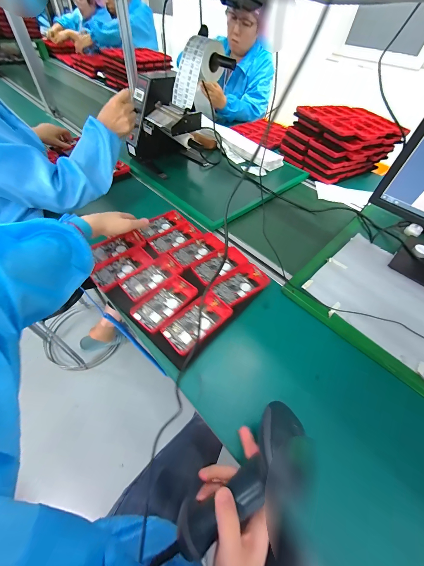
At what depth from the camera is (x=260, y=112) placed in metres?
1.179

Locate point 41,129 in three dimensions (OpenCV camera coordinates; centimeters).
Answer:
(-58.5, -52.7, 75.8)

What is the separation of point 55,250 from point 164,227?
0.266 m

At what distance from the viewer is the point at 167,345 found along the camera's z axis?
38.0 cm

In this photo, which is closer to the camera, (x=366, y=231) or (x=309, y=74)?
(x=366, y=231)

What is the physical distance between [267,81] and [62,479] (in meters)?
1.986

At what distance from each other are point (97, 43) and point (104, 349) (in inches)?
83.54

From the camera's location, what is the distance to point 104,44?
1.594 meters

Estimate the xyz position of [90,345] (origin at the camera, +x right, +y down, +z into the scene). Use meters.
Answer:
(-0.554, 0.286, 1.006)

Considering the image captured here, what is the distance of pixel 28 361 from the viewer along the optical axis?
0.993 meters

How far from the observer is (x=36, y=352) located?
1012 millimetres

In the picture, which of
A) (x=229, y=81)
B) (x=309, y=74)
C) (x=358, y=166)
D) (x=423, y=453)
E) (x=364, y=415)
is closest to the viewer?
(x=423, y=453)

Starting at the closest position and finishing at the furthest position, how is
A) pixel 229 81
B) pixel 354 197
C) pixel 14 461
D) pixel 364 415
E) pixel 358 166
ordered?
pixel 14 461 → pixel 364 415 → pixel 354 197 → pixel 358 166 → pixel 229 81

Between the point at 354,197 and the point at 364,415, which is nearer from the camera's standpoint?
the point at 364,415

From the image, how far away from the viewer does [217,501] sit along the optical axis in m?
0.225

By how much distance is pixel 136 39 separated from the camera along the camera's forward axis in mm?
1729

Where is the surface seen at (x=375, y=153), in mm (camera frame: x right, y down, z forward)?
(611, -485, 827)

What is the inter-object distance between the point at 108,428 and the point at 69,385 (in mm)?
278

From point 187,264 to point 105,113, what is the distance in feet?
1.431

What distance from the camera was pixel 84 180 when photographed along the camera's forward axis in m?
0.525

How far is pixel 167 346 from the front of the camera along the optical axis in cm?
38.0

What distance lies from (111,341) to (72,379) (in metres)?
0.236
